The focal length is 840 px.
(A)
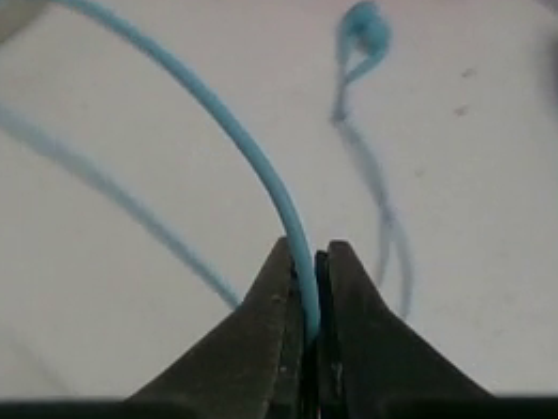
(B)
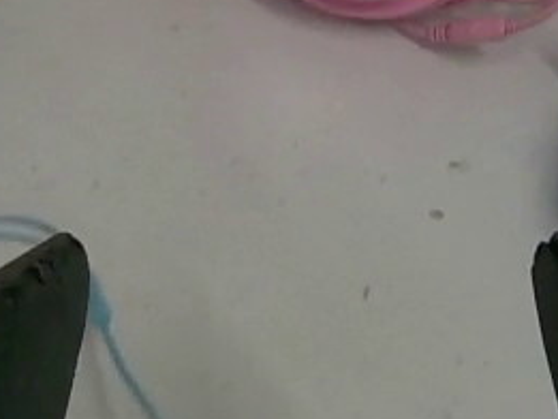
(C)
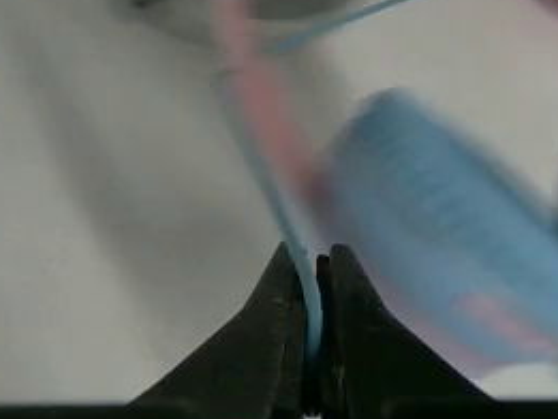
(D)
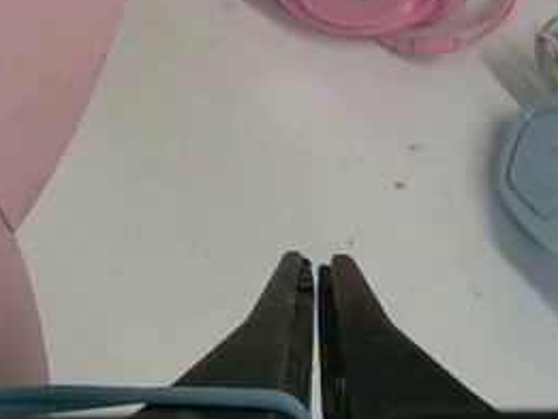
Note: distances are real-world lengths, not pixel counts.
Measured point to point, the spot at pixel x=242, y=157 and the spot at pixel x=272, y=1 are 106 millimeters apart.
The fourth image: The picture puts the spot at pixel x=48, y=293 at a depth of 382 millimeters.
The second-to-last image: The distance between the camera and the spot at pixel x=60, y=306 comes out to 383 millimeters.
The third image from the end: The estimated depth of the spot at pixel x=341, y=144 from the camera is 326 millimeters.
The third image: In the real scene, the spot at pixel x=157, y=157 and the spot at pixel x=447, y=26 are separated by 193 millimeters, point to point.
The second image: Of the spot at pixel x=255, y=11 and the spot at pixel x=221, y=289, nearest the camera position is the spot at pixel x=221, y=289.
